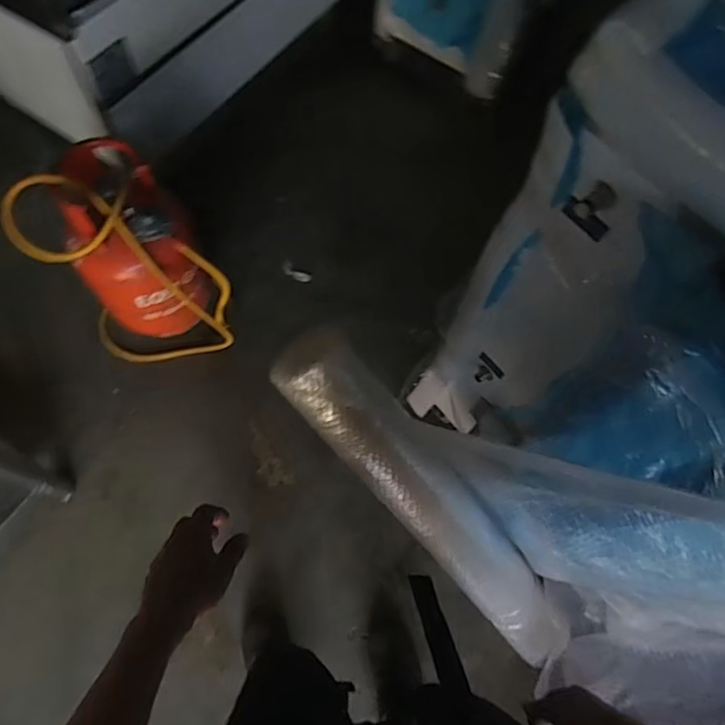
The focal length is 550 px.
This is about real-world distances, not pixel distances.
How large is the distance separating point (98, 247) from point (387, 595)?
3.460ft

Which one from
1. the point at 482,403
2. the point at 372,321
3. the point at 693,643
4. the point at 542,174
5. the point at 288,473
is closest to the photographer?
the point at 542,174

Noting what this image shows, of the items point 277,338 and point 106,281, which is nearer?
point 106,281

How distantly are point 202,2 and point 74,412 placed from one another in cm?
111.8

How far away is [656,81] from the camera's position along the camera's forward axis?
1.554 feet

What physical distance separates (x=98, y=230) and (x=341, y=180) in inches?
40.89

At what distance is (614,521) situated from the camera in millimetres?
796

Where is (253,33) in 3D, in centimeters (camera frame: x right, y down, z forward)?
(-30.9, -93.3, 150.6)

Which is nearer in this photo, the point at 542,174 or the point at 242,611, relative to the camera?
the point at 542,174

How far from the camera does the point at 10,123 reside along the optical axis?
1.661 metres

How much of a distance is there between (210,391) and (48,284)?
535 millimetres

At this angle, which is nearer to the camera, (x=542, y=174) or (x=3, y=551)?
(x=542, y=174)

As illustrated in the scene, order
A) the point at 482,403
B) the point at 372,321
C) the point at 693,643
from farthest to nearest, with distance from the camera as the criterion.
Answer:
the point at 372,321 → the point at 482,403 → the point at 693,643

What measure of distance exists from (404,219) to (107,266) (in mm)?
1103

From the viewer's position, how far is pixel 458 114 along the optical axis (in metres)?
1.934

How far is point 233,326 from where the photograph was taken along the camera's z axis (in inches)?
59.85

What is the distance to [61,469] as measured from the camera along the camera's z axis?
145.5 cm

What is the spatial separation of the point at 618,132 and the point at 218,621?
1.313 metres

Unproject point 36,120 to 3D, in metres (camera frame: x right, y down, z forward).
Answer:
(-1.011, -0.751, 1.665)

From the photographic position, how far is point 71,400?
1500mm

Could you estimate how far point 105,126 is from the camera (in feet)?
4.353

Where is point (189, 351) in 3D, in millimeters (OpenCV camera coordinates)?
(-487, -33, 1537)

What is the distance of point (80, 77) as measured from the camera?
1.175 metres
